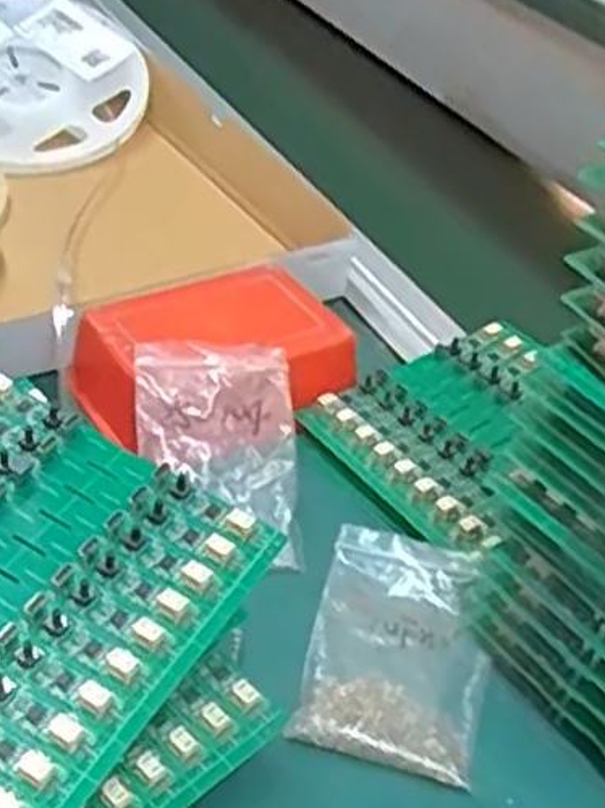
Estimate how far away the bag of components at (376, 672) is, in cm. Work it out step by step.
Endpoints: (430, 545), (376, 762)
True span ~ 8.7 cm
Apparent span = sqrt((430 - 376)**2 + (762 - 545)**2) = 224 px
Focal length ~ 1060 px
Distance from the camera = focal length * true span / apparent span = 1060 * 8.7 / 224 = 41.2 cm
